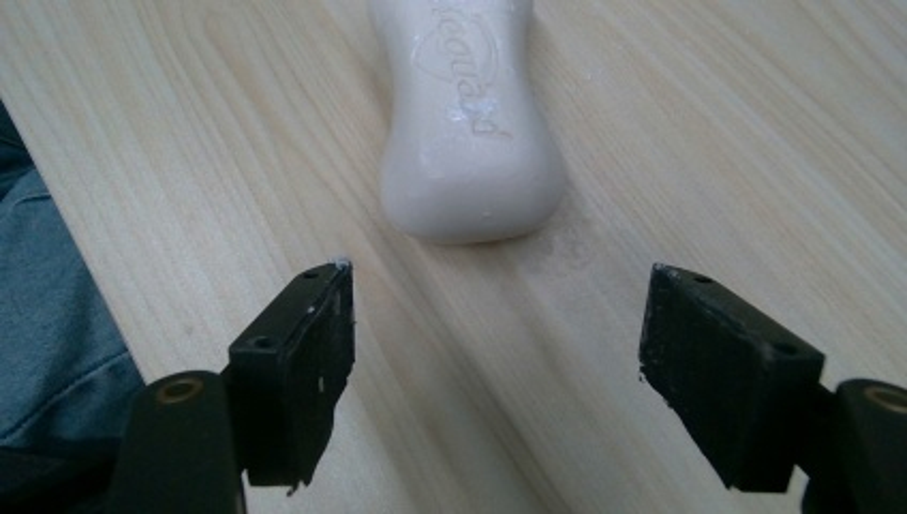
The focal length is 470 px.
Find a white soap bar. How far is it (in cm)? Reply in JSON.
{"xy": [473, 176], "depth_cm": 12.0}
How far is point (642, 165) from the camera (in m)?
0.152
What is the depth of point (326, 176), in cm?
15.0
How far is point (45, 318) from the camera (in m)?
0.212
